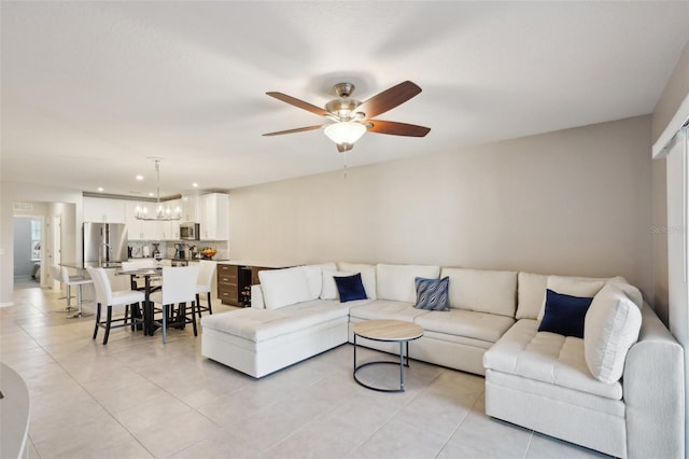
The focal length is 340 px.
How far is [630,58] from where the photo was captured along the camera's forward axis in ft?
7.15

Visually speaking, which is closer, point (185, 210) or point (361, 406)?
point (361, 406)

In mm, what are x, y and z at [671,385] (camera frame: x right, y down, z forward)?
(1889, 900, 1944)

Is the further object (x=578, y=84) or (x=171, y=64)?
(x=578, y=84)

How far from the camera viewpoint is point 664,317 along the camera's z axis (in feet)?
9.24

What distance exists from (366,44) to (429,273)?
3.03 m

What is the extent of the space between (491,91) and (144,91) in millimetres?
2675

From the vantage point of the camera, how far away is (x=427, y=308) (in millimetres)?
3961

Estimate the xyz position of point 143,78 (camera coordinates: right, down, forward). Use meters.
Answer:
(-1.40, -1.06, 2.35)

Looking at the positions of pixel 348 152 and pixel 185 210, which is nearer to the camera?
pixel 348 152

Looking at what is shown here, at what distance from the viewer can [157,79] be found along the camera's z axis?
2363 mm

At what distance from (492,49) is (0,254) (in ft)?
28.2

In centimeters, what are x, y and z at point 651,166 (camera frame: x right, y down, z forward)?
(289, -59, 317)

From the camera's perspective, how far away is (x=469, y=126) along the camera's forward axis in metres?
3.53

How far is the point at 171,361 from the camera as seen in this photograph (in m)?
3.66

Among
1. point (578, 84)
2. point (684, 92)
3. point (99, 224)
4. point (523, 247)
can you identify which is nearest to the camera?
point (684, 92)

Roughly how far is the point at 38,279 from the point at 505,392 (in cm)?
1321

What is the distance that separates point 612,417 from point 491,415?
28.4 inches

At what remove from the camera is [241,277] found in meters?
6.41

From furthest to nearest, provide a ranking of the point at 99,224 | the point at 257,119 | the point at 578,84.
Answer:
the point at 99,224 > the point at 257,119 > the point at 578,84

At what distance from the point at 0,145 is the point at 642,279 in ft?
23.1

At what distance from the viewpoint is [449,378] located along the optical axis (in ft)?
10.5

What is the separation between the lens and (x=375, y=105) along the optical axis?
231 centimetres
